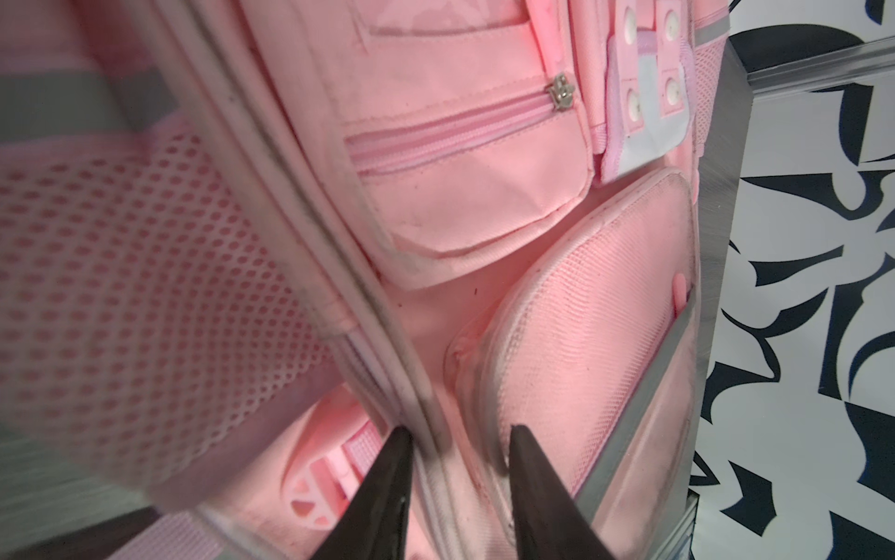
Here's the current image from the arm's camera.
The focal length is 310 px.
Before approaching the bag at (425, 427), the arm must first move 0.8 cm to the left and 1.2 cm up.
The distance from the camera to the bag at (425, 427) comes out to 8.7 cm.
